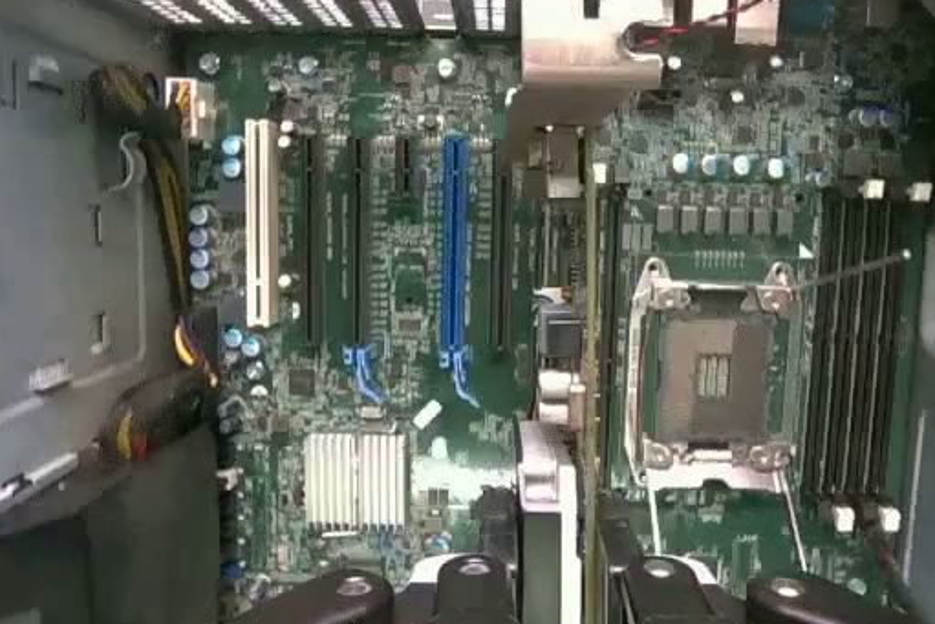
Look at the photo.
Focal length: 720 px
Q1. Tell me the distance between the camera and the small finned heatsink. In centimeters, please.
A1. 32.1

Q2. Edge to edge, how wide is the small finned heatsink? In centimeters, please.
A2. 4.6

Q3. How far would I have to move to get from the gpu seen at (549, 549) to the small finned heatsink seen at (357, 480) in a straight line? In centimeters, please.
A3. 20.6

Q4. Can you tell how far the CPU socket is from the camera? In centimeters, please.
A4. 32.1

